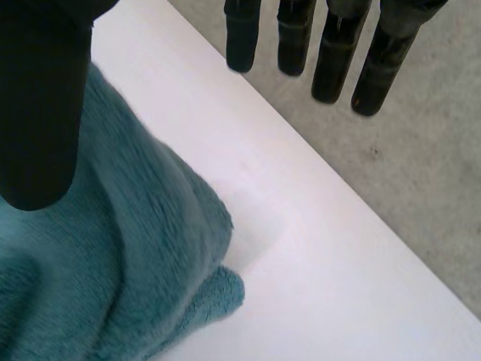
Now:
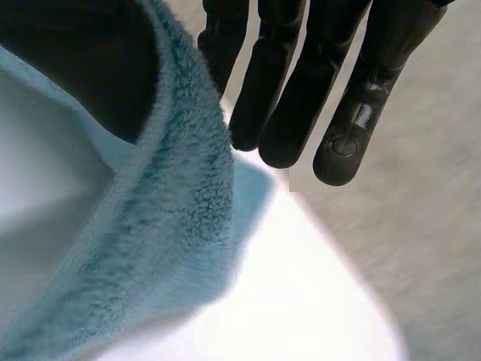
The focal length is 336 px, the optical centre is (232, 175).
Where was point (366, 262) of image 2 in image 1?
out of view
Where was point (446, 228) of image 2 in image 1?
out of view
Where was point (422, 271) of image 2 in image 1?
out of view
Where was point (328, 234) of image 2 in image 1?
[441, 276]
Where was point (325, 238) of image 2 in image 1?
[438, 282]
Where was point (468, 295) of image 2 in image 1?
out of view
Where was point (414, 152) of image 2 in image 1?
out of view
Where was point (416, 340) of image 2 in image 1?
out of view
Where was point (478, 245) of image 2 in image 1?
out of view
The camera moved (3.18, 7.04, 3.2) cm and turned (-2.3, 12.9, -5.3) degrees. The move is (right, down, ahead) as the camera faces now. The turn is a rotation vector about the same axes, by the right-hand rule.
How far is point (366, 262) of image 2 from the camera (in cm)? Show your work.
Match in image 1: out of view, so can't triangulate
Depth ≈ 59.4 cm
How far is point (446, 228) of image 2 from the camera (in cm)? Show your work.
Match in image 1: out of view, so can't triangulate
Depth ≈ 53.7 cm
